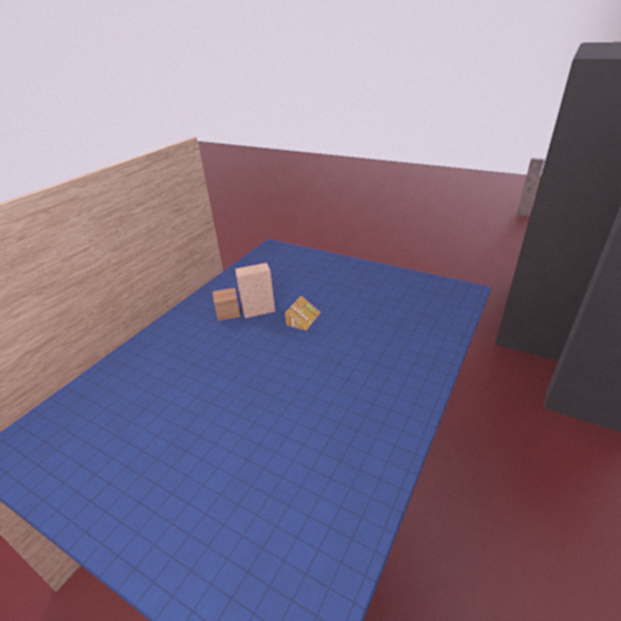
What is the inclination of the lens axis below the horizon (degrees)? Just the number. 36
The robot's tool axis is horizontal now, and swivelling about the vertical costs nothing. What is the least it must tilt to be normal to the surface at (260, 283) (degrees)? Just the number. 0
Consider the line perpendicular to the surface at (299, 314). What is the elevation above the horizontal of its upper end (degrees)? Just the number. 55
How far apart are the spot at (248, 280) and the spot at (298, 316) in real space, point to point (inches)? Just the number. 6
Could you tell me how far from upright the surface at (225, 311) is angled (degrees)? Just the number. 0
